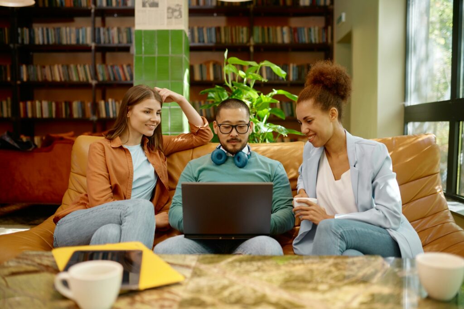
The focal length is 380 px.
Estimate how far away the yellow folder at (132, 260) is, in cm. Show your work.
Opposite edges: (51, 251), (183, 279)
Actual size ≈ 31.6 cm
Size in the image = sqrt((183 - 51)^2 + (279 - 251)^2) = 135 px
Distance = focal length * actual size / size in the image = 380 * 31.6 / 135 = 88.9 cm
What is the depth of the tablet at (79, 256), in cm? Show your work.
Opposite edges: (63, 270), (140, 270)
Actual size ≈ 18.3 cm
Size in the image = 140 - 63 = 77 px
Distance = focal length * actual size / size in the image = 380 * 18.3 / 77 = 90.3 cm
